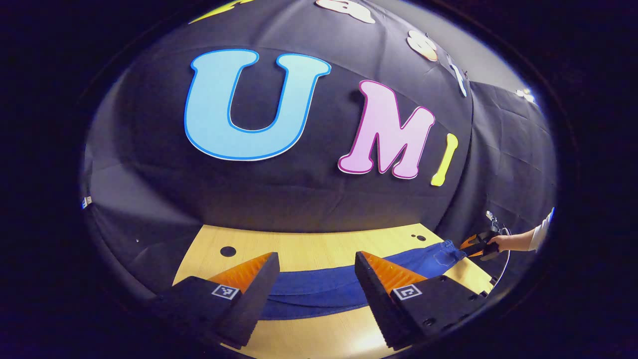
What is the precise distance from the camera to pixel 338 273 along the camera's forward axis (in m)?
0.408

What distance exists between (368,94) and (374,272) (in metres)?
0.425

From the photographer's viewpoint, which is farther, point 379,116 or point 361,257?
point 379,116

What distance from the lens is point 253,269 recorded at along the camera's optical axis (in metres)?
0.102

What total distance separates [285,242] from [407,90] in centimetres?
70.8

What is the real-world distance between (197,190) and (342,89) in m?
0.492

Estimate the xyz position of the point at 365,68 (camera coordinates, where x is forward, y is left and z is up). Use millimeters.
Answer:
(306, -125, 348)

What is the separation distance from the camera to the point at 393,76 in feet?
1.089

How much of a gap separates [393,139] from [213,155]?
49.3 centimetres

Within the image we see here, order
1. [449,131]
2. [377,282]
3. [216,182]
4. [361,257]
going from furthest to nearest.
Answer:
[449,131] > [216,182] > [361,257] > [377,282]

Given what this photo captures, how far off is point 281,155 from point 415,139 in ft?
1.451

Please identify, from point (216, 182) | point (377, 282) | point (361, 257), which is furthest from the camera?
point (216, 182)

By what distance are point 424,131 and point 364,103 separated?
276 mm

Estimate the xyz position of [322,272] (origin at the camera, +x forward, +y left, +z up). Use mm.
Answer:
(407, -13, -305)

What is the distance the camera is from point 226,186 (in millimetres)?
380

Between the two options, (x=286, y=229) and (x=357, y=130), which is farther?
(x=286, y=229)

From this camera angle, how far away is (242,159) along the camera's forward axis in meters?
0.342

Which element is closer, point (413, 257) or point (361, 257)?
point (361, 257)

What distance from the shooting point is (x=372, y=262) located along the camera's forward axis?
4.70 inches

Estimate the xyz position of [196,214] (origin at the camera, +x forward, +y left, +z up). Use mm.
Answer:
(408, 404, -119)

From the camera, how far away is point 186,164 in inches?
12.00

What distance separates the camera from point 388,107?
1.227 feet

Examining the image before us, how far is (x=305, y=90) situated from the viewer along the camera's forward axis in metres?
0.305
